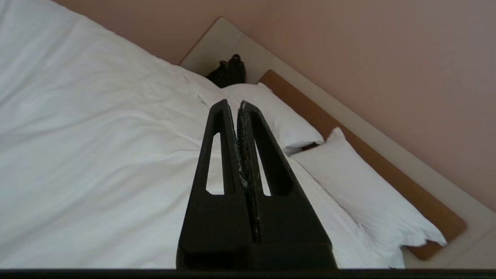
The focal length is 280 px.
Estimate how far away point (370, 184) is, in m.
1.548
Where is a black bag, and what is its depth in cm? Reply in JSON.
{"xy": [227, 71], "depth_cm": 252.1}
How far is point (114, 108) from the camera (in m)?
0.865
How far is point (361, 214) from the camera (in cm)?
140.9
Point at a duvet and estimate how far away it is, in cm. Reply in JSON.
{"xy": [65, 116], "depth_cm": 65.6}
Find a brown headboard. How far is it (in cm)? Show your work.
Location: (373, 156)
Opposite edges: (267, 71), (459, 234)
Span in the image = √((459 − 267)² + (234 − 71)²) = 252 px
Real span ≈ 167.9 cm
Distance = focal length × real span / span in the image = 280 × 167.9 / 252 = 186.6 cm
